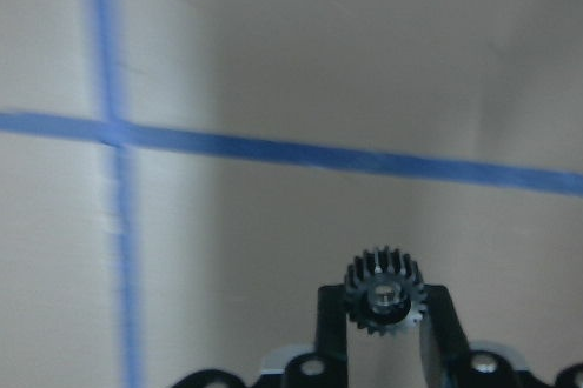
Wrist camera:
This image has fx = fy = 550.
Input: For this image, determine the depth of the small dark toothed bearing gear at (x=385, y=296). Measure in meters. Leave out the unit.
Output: 0.150
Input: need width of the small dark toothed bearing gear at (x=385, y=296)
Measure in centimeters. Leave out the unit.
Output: 2.1
